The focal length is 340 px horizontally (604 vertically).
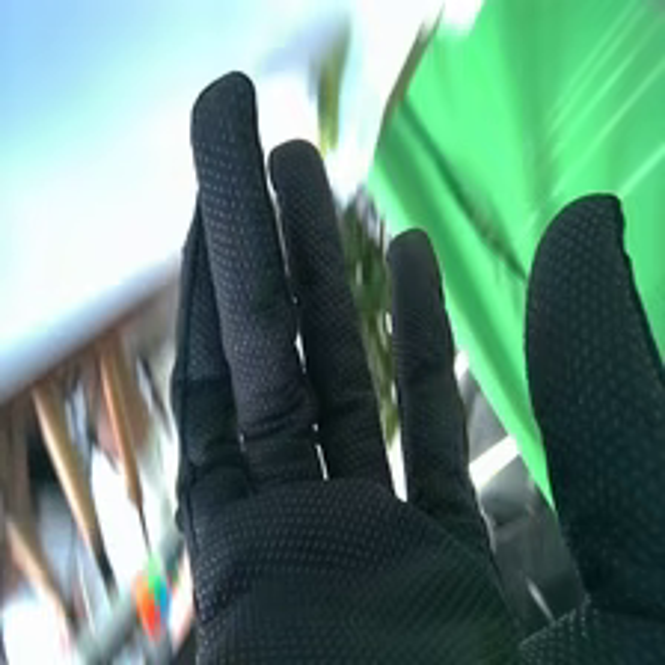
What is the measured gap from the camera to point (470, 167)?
116.9 centimetres

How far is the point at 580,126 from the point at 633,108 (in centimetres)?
12.4

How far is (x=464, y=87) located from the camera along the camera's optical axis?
113.3 centimetres

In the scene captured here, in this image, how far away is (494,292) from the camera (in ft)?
3.96

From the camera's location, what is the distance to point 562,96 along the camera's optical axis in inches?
39.72

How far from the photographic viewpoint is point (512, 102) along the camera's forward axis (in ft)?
3.52

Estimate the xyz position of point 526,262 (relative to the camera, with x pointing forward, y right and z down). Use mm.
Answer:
(1153, 661, -131)

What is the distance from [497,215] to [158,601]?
115.9 cm

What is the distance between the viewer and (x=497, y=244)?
1178 mm

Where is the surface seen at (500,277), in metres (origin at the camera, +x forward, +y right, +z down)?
(1.193, 0.587, -0.106)

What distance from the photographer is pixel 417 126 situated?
4.033 feet

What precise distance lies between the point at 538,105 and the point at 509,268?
307 mm

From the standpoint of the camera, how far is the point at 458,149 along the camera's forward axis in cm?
117.7

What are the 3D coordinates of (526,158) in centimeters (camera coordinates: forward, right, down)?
(108.6, 62.3, -31.4)

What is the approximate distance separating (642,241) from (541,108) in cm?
37.4

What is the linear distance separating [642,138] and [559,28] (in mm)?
292

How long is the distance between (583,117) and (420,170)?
1.628 feet

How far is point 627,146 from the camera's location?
0.97 m
